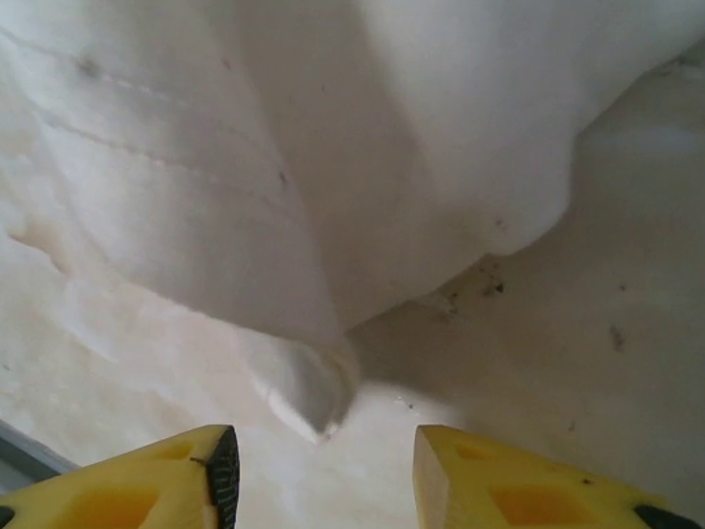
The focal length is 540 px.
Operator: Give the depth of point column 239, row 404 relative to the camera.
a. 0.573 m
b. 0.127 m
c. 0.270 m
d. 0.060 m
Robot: b. 0.127 m
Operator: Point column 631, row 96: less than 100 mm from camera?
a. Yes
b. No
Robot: a. Yes
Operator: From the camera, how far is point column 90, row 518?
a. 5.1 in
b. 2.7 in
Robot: b. 2.7 in
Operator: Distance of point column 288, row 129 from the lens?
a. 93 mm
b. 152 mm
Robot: a. 93 mm
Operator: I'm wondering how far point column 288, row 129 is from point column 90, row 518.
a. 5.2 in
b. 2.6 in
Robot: b. 2.6 in
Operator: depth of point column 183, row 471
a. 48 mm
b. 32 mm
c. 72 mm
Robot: c. 72 mm
